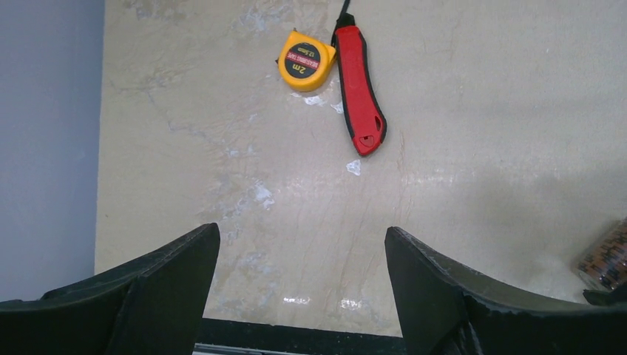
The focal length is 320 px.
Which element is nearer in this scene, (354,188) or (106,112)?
(354,188)

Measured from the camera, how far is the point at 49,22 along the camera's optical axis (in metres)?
0.38

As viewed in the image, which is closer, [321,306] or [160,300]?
[160,300]

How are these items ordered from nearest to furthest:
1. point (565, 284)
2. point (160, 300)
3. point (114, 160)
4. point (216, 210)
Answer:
point (160, 300) → point (565, 284) → point (216, 210) → point (114, 160)

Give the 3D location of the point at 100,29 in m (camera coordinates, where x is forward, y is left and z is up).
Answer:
(0.428, 0.294, 0.202)

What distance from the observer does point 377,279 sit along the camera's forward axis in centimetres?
34.2

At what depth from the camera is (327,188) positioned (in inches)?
14.06

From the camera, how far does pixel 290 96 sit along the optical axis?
370 mm

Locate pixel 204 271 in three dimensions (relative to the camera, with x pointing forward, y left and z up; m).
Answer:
(0.128, 0.045, -0.037)

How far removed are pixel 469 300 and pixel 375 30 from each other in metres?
0.34

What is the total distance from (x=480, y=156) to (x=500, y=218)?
0.07 metres

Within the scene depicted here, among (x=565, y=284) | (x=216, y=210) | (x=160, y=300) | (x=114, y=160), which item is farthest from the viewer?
(x=114, y=160)

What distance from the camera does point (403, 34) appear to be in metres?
0.35

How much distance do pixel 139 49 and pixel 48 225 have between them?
0.24m

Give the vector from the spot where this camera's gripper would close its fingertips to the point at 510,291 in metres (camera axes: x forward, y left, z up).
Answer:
(-0.072, -0.054, -0.003)

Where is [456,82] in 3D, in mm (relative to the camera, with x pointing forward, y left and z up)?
(334, -146, 101)

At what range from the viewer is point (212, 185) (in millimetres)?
385

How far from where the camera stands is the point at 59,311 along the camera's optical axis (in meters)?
0.06

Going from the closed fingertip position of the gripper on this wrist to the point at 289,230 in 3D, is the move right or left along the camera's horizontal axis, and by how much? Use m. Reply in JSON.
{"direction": "left", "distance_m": 0.025}

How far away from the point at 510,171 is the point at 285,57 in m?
0.27

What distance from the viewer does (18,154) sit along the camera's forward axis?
34.3cm

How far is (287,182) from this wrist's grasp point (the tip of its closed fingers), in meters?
0.22

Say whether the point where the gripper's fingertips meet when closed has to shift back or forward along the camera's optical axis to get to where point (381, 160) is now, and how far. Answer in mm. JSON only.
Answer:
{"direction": "forward", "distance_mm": 198}

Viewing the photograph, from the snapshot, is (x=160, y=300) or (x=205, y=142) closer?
(x=160, y=300)

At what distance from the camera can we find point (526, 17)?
32.3 centimetres

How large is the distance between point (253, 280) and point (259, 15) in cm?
31.6

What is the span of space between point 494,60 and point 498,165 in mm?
109
